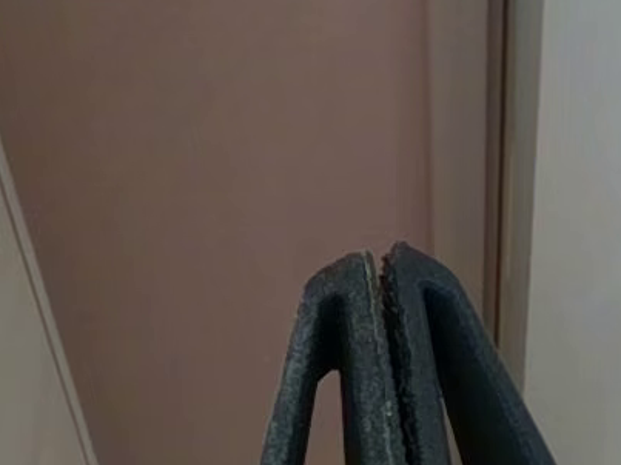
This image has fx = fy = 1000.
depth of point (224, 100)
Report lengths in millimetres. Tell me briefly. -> Point (224, 100) appears at a camera distance of 614 mm.
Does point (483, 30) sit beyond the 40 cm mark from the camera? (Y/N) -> Y
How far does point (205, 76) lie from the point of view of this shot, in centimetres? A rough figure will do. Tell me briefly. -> The z-distance from the camera to point (205, 76) is 60 cm.
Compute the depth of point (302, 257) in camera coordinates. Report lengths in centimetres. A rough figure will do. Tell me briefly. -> The distance between the lens and point (302, 257) is 67 cm.
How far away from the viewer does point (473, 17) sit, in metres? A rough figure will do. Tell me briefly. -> Point (473, 17) sits 0.58 m from the camera.
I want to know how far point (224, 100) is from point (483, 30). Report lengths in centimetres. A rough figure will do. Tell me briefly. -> Taking depth into account, point (224, 100) and point (483, 30) are 16 cm apart.
